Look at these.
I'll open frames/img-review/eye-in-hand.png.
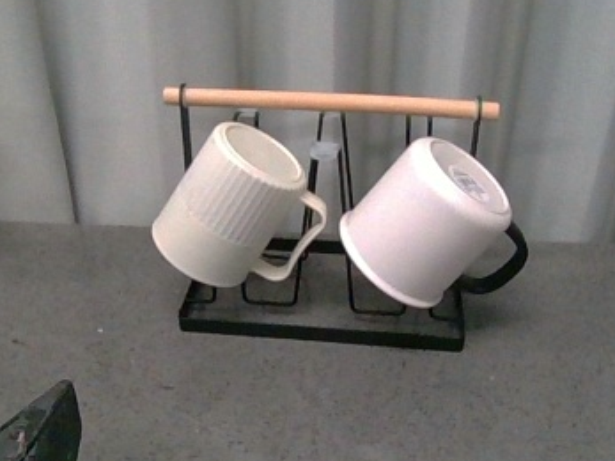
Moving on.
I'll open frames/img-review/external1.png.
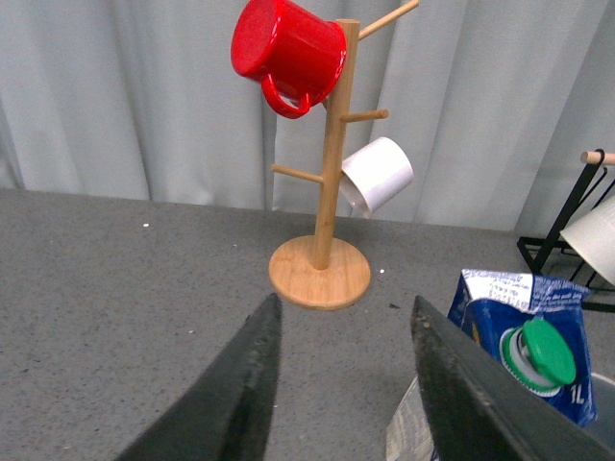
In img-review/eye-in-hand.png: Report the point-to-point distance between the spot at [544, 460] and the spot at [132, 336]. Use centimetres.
About 31.6 centimetres.
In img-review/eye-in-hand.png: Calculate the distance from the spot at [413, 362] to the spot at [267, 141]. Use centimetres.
About 19.8 centimetres.
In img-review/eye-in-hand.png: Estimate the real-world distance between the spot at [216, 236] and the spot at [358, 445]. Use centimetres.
About 17.0 centimetres.
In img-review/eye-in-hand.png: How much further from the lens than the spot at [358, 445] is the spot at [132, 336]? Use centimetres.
About 9.7 centimetres.
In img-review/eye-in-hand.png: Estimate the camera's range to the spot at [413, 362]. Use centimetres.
About 53.0 centimetres.
